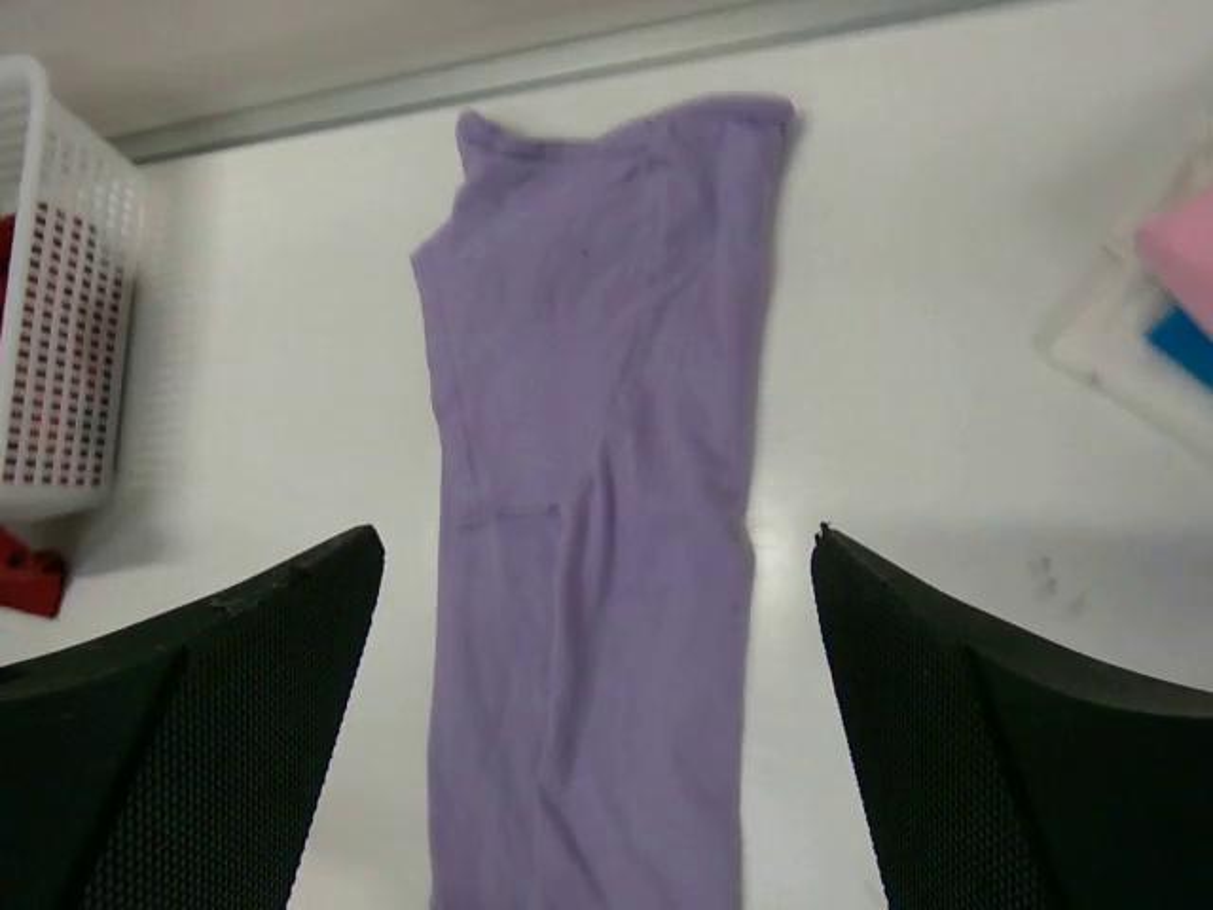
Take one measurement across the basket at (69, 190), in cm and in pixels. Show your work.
True size: about 28.4 cm
Edges: (72, 114), (72, 510)
Size in the image = 510 - 114 = 396 px
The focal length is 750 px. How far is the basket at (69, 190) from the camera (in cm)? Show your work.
Distance from the camera = focal length * true size / size in the image = 750 * 28.4 / 396 = 53.8 cm
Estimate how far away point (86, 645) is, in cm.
8.8
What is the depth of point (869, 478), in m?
0.377
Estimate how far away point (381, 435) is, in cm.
49.0
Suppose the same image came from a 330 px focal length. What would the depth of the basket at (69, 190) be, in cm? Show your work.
Distance from the camera = focal length * true size / size in the image = 330 * 28.4 / 396 = 23.7 cm
